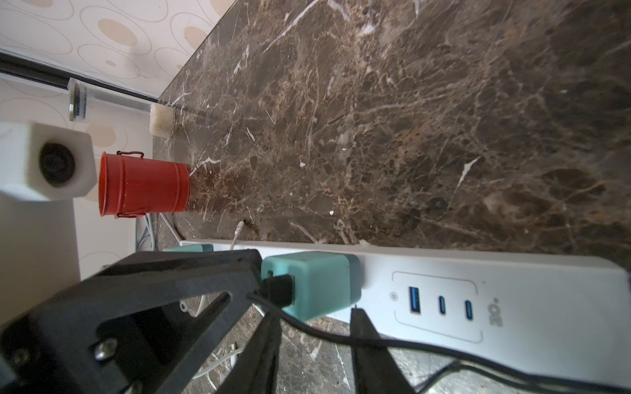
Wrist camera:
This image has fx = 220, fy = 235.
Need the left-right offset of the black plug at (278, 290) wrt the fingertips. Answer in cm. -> About 1.8 cm to the left.
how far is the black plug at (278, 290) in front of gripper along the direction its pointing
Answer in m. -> 0.013 m.
